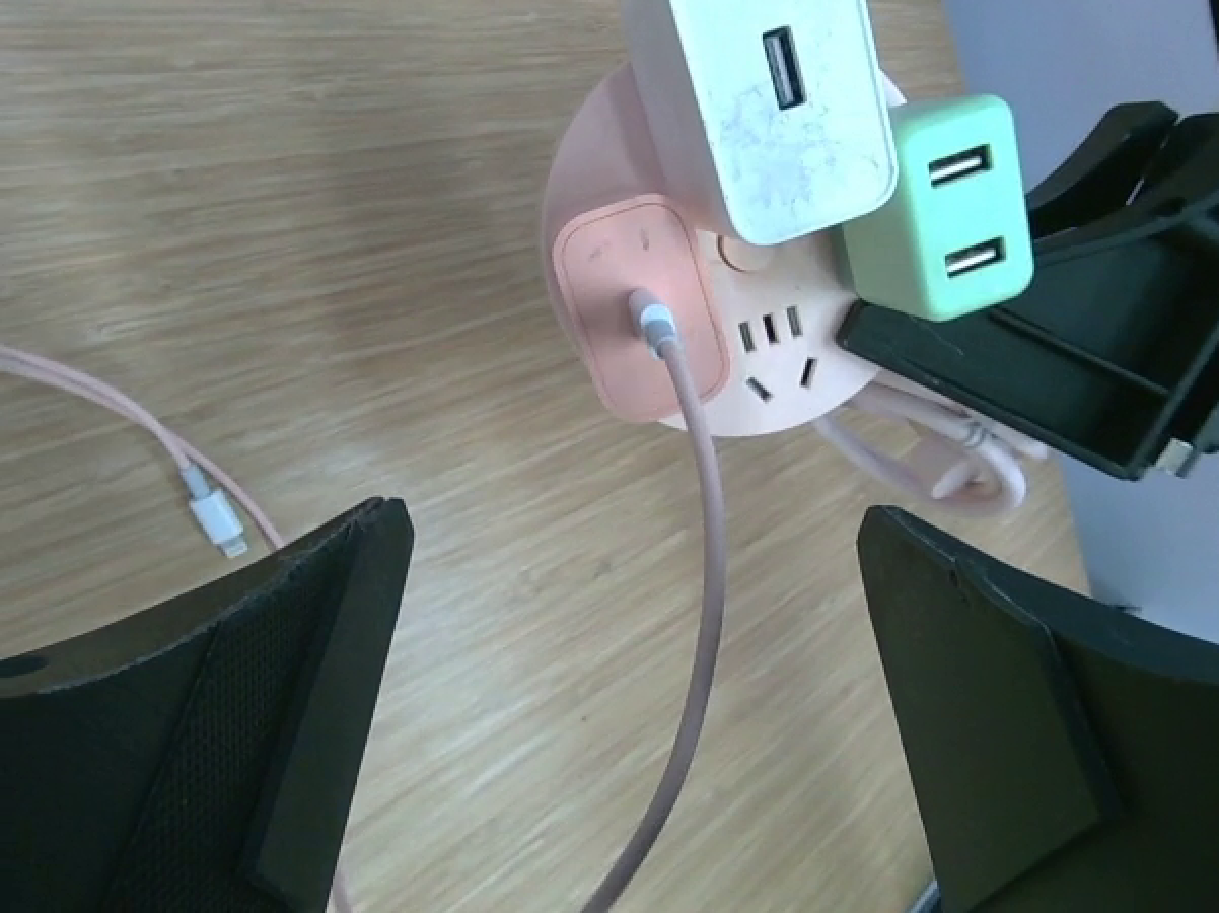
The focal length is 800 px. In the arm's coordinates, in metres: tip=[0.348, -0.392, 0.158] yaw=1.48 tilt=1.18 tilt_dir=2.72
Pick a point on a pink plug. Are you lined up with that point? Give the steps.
Pink plug: pixel (646, 305)
Going straight down, the gripper lands at: (368, 550)
Error right in the image ≈ -0.001 m
Error up in the image ≈ 0.042 m
Image right, in the arm's axes = (cos(yaw), sin(yaw)) = (cos(1.48), sin(1.48)) = (0.091, 0.996)
Image up, in the arm's axes = (-sin(yaw), cos(yaw)) = (-0.996, 0.091)
Move = error right × image right + error up × image up = -0.001 × (0.091, 0.996) + 0.042 × (-0.996, 0.091) = (-0.042, 0.003) m
New position = tip + move = (0.348, -0.392) + (-0.042, 0.003) = (0.306, -0.389) m
Distance to move = √((-0.042)² + 0.003²) = 0.042 m
Lined up (within 0.02 m)? 0.042 ≥ 0.02, so no
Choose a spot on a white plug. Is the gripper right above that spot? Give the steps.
White plug: pixel (771, 82)
Going straight down, the gripper lands at: (368, 550)
Error right in the image ≈ -0.004 m
Error up in the image ≈ 0.069 m
Image right, in the arm's axes = (cos(yaw), sin(yaw)) = (cos(1.48), sin(1.48)) = (0.091, 0.996)
Image up, in the arm's axes = (-sin(yaw), cos(yaw)) = (-0.996, 0.091)
Move = error right × image right + error up × image up = -0.004 × (0.091, 0.996) + 0.069 × (-0.996, 0.091) = (-0.069, 0.002) m
New position = tip + move = (0.348, -0.392) + (-0.069, 0.002) = (0.279, -0.390) m
Distance to move = √((-0.069)² + 0.002²) = 0.069 m
Lined up (within 0.02 m)? 0.069 ≥ 0.02, so no
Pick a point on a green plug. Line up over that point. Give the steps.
Green plug: pixel (938, 203)
Going straight down, the gripper lands at: (368, 550)
Error right in the image ≈ 0.038 m
Error up in the image ≈ 0.060 m
Image right, in the arm's axes = (cos(yaw), sin(yaw)) = (cos(1.48), sin(1.48)) = (0.091, 0.996)
Image up, in the arm's axes = (-sin(yaw), cos(yaw)) = (-0.996, 0.091)
Move = error right × image right + error up × image up = 0.038 × (0.091, 0.996) + 0.060 × (-0.996, 0.091) = (-0.056, 0.043) m
New position = tip + move = (0.348, -0.392) + (-0.056, 0.043) = (0.292, -0.349) m
Distance to move = √((-0.056)² + 0.043²) = 0.071 m
Lined up before the move (within 0.02 m)? 0.071 ≥ 0.02, so no
